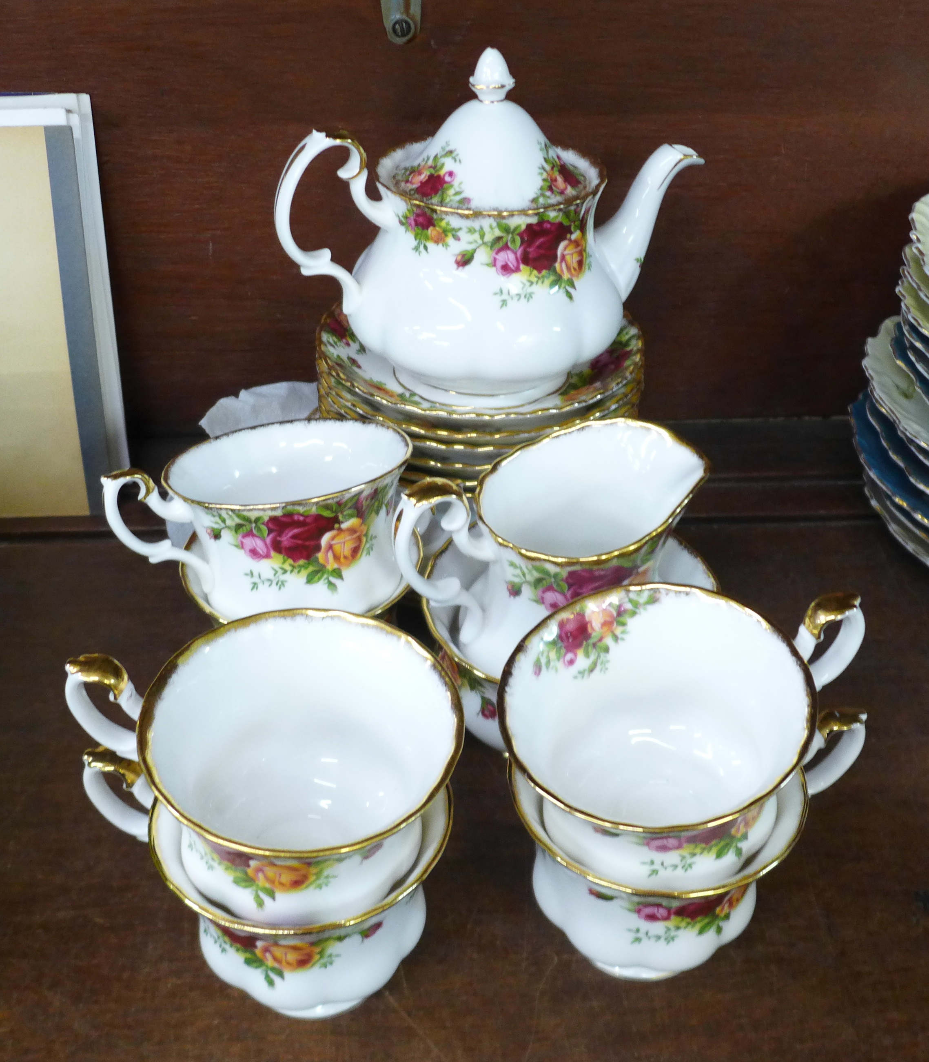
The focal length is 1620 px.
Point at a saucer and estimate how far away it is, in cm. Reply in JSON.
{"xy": [473, 406], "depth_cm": 72.6}
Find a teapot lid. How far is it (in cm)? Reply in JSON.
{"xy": [488, 156], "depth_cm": 69.2}
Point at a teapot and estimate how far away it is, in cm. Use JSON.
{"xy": [484, 248], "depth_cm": 69.3}
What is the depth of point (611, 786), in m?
0.66
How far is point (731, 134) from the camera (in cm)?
80.3
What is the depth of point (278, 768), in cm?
65.4
